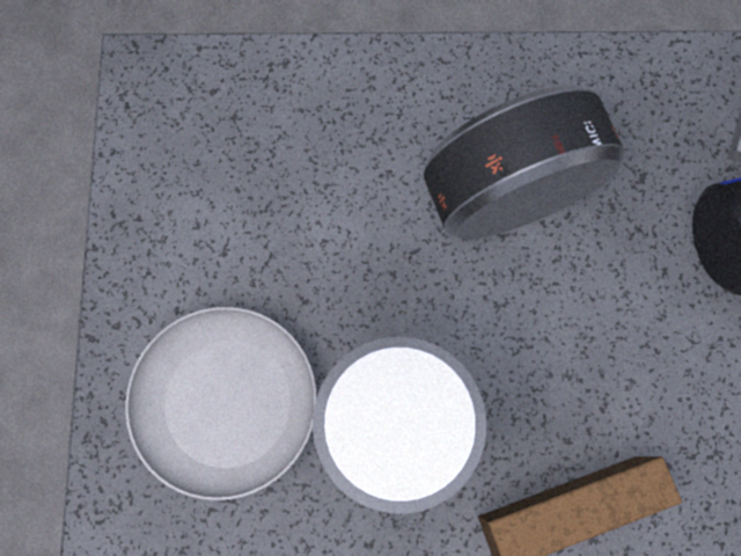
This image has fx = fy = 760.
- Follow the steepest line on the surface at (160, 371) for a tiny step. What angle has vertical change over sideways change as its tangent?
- 40°
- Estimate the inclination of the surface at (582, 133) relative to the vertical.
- 68°
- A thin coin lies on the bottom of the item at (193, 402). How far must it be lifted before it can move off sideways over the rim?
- 1.6 cm
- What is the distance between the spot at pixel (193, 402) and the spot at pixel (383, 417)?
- 15.5 cm
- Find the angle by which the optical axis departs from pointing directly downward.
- 13°
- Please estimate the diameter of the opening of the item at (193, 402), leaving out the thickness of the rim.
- 8.3 cm
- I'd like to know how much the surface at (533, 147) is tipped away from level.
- 8°
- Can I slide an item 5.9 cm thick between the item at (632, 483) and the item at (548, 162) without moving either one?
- Yes
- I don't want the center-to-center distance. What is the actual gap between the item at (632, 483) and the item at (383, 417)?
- 2.9 cm
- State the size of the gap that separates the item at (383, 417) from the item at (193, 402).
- 0.8 cm
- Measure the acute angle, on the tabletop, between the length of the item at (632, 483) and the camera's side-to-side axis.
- 20°
